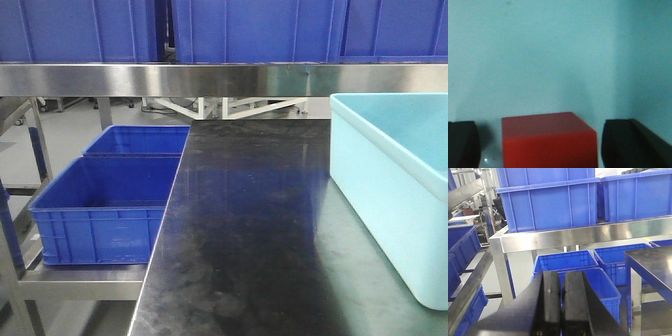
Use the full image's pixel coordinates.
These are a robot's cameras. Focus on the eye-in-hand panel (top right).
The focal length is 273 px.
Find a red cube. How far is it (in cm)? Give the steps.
Location: (551, 163)
Endpoints: (503, 163), (597, 158)
Apparent span = sqrt((597 - 503)**2 + (163 - 158)**2) = 94 px
Physical span ~ 3.8 cm
Depth = focal length * physical span / apparent span = 273 * 3.8 / 94 = 11.0 cm
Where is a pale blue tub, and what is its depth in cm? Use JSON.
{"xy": [527, 24], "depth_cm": 14.7}
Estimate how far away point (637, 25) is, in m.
0.157
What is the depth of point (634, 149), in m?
0.095
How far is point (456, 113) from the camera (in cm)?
14.2
